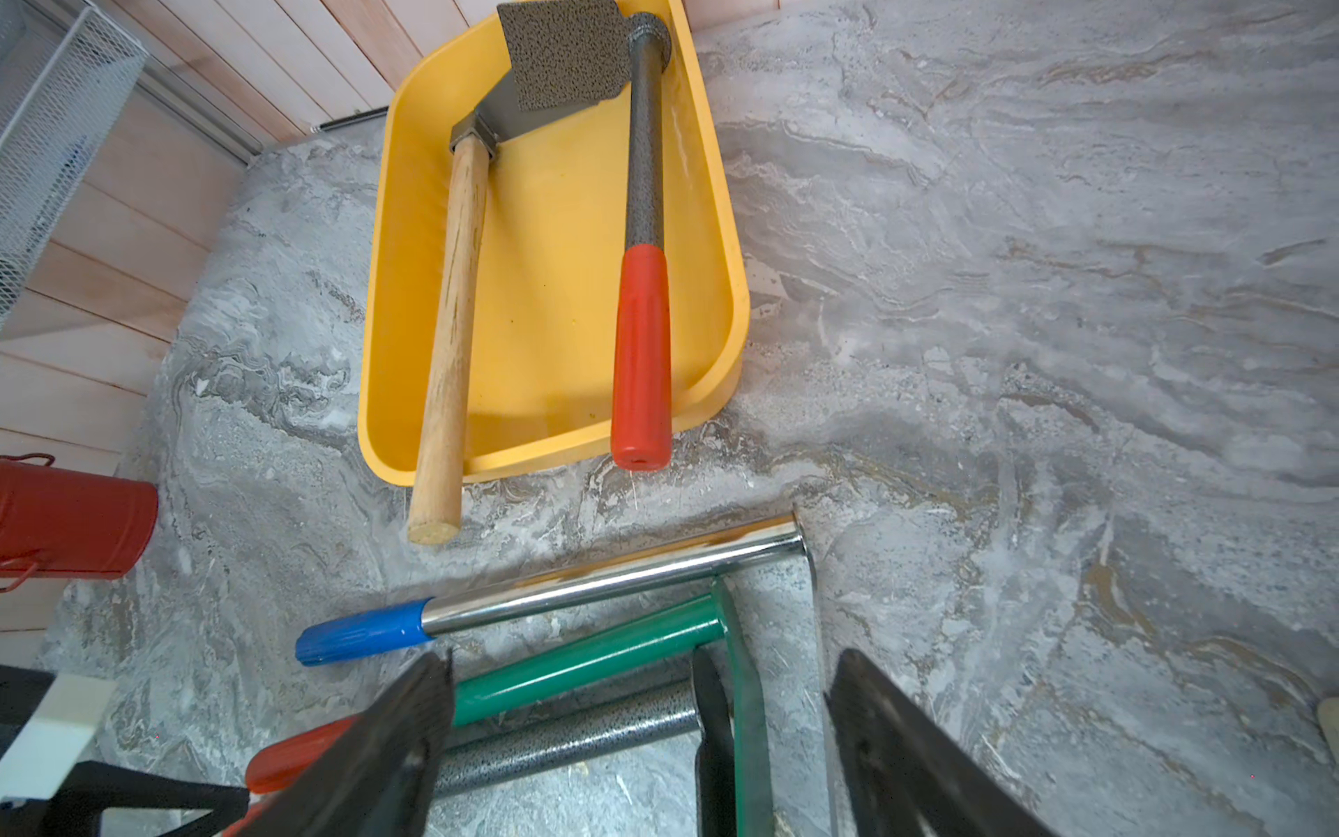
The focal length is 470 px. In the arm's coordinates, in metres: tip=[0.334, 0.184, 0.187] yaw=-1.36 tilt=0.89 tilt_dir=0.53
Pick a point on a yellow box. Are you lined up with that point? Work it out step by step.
Yellow box: pixel (546, 303)
Going straight down, the gripper lands at: (766, 635)
Error right in the image ≈ -0.145 m
Error up in the image ≈ 0.213 m
Image right, in the arm's axes = (cos(yaw), sin(yaw)) = (cos(-1.36), sin(-1.36)) = (0.209, -0.978)
Image up, in the arm's axes = (-sin(yaw), cos(yaw)) = (0.978, 0.209)
Move = error right · image right + error up · image up = -0.145 · (0.209, -0.978) + 0.213 · (0.978, 0.209) = (0.178, 0.186) m
New position = tip + move = (0.334, 0.184) + (0.178, 0.186) = (0.512, 0.370) m
Length of the move = √(0.178² + 0.186²) = 0.257 m
Lined up (within 0.02 m)? 0.257 ≥ 0.02, so no
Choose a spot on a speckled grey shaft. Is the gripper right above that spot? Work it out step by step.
Speckled grey shaft: pixel (653, 716)
Going straight down, the gripper lands at: (766, 635)
Error right in the image ≈ -0.057 m
Error up in the image ≈ -0.036 m
Image right, in the arm's axes = (cos(yaw), sin(yaw)) = (cos(-1.36), sin(-1.36)) = (0.209, -0.978)
Image up, in the arm's axes = (-sin(yaw), cos(yaw)) = (0.978, 0.209)
Move = error right · image right + error up · image up = -0.057 · (0.209, -0.978) + (-0.036) · (0.978, 0.209) = (-0.047, 0.048) m
New position = tip + move = (0.334, 0.184) + (-0.047, 0.048) = (0.287, 0.232) m
Length of the move = √((-0.047)² + 0.048²) = 0.067 m
Lined up (within 0.02 m)? 0.067 ≥ 0.02, so no
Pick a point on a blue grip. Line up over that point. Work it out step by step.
Blue grip: pixel (388, 629)
Going straight down, the gripper lands at: (766, 635)
Error right in the image ≈ -0.237 m
Error up in the image ≈ -0.002 m
Image right, in the arm's axes = (cos(yaw), sin(yaw)) = (cos(-1.36), sin(-1.36)) = (0.209, -0.978)
Image up, in the arm's axes = (-sin(yaw), cos(yaw)) = (0.978, 0.209)
Move = error right · image right + error up · image up = -0.237 · (0.209, -0.978) + (-0.002) · (0.978, 0.209) = (-0.051, 0.231) m
New position = tip + move = (0.334, 0.184) + (-0.051, 0.231) = (0.283, 0.415) m
Length of the move = √((-0.051)² + 0.231²) = 0.237 m
Lined up to begin with (within 0.02 m)? 0.237 ≥ 0.02, so no
